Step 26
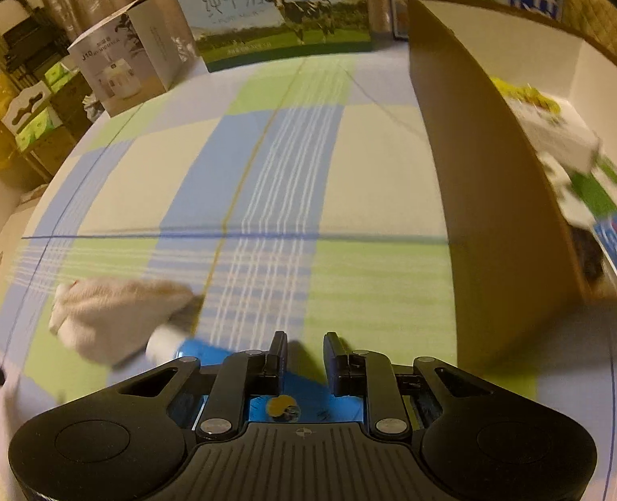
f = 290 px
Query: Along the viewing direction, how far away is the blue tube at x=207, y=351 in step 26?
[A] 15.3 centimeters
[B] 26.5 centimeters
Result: A
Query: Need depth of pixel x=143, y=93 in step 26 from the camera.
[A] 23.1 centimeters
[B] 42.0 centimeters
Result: B
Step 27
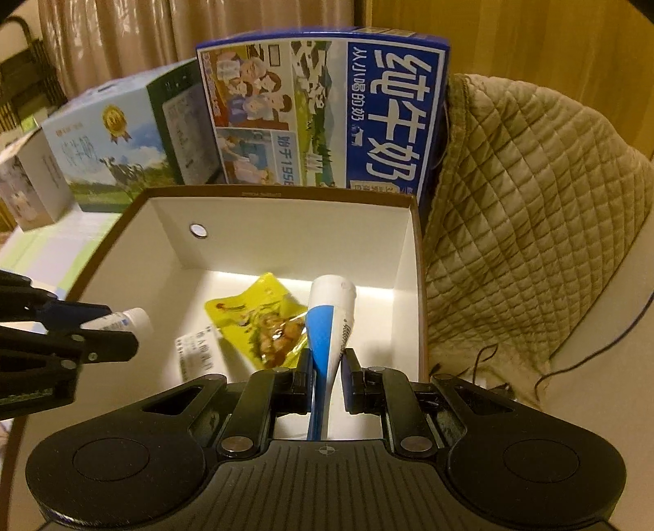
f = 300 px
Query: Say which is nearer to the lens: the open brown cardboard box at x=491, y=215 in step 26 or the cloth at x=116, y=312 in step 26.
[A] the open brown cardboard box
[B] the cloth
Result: A
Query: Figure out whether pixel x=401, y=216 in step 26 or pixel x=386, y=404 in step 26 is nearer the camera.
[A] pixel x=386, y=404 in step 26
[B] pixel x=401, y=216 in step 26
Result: A
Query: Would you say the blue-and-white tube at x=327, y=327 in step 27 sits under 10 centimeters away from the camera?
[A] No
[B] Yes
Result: A
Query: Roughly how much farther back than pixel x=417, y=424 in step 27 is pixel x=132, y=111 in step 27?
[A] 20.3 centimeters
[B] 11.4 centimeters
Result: A
